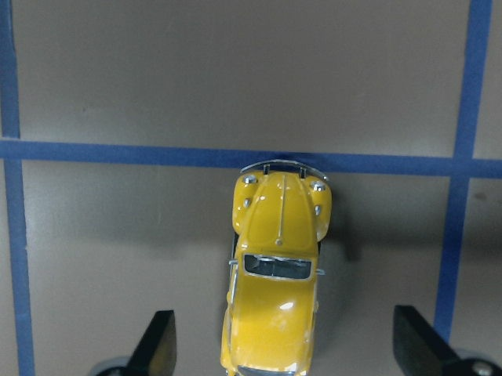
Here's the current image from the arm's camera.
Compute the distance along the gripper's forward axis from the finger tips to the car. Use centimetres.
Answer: 0.9
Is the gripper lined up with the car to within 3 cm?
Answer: no
